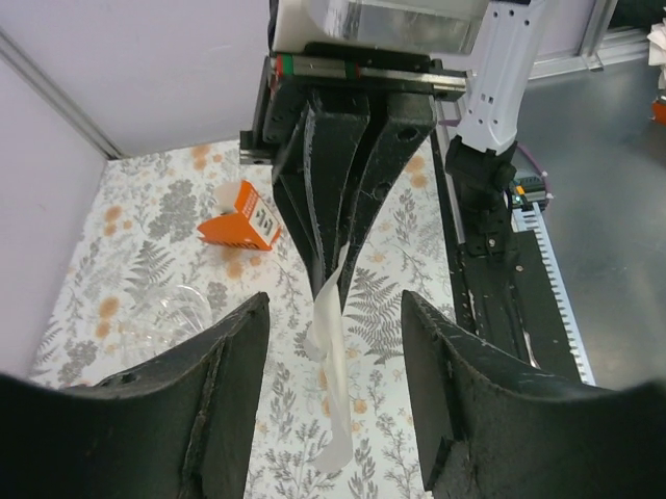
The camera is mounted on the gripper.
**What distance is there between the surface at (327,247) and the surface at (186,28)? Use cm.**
approx 69.9 cm

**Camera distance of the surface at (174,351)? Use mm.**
Its depth is about 91 mm.

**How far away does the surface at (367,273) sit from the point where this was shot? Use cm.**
It's roughly 63.9 cm from the lens.

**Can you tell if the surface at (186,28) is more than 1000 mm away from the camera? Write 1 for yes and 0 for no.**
0

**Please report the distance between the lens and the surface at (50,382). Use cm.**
Somewhere near 66.7 cm.

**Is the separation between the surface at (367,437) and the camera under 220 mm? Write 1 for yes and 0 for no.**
0

